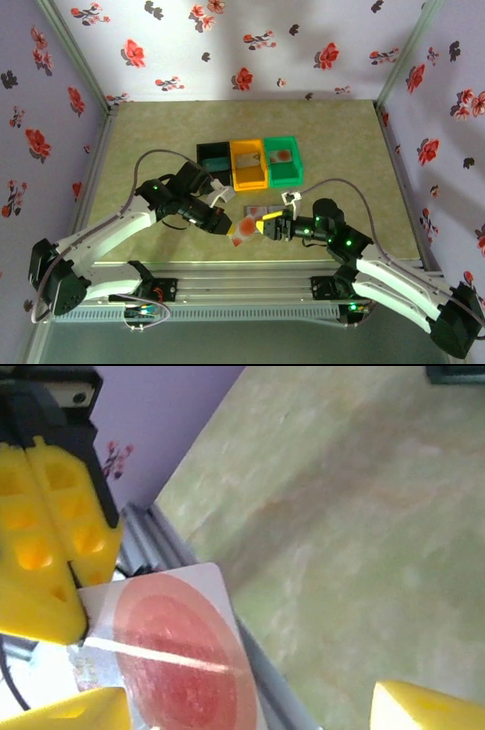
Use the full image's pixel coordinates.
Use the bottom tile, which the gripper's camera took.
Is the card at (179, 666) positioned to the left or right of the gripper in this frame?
left
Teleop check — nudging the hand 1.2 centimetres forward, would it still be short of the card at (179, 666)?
yes
